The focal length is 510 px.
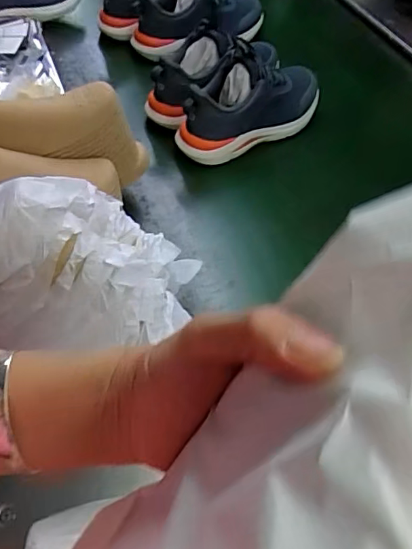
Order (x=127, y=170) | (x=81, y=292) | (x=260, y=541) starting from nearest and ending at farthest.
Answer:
(x=260, y=541) < (x=81, y=292) < (x=127, y=170)

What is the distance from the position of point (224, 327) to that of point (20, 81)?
757 mm

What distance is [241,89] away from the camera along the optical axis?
33.62 inches

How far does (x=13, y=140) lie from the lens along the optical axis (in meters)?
0.640

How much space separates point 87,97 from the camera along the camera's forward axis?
0.639 meters

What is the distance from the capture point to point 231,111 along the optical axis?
83.8cm

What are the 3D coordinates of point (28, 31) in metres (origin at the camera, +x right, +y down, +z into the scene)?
(-0.337, -0.460, 0.921)

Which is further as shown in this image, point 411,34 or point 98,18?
point 411,34

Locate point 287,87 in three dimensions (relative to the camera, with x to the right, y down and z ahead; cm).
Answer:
(14.5, -33.5, 90.5)

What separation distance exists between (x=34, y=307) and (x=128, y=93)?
75.6 cm

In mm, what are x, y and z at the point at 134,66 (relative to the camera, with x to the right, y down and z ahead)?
(-152, -442, 1050)

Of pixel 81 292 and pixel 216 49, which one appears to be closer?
pixel 81 292

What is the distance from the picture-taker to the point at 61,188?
16.99 inches

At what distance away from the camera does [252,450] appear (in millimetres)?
179

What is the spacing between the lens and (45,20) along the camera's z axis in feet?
3.679

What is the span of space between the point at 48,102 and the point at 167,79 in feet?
0.875

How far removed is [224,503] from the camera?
176 millimetres

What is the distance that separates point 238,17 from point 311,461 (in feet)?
3.836

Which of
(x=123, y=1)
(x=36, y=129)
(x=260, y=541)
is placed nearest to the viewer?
(x=260, y=541)

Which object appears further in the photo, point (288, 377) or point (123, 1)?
point (123, 1)

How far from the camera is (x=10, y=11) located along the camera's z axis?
38.65 inches

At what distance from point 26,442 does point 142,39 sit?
97.1 cm

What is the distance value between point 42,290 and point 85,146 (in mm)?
321
